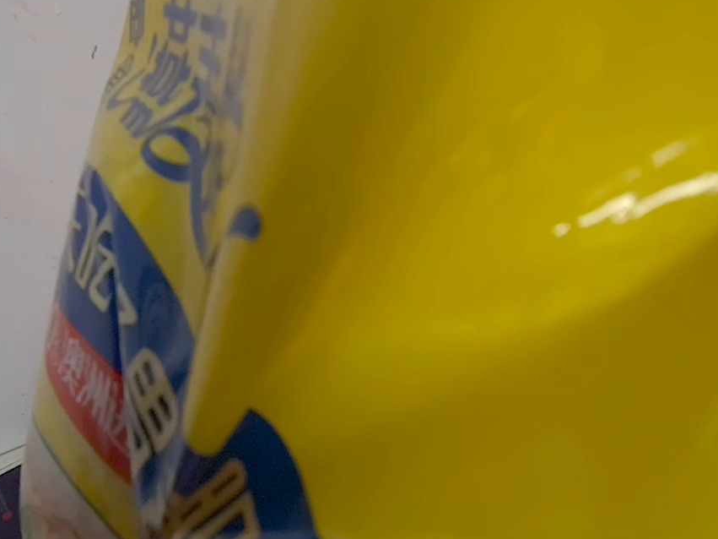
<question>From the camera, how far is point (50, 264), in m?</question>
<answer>0.279</answer>
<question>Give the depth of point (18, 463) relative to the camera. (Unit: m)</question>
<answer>0.309</answer>
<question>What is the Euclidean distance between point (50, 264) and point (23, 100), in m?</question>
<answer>0.078</answer>
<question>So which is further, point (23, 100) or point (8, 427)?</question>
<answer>point (8, 427)</answer>
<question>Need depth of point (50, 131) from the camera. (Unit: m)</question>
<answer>0.251</answer>
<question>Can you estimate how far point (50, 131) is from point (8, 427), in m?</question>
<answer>0.171</answer>
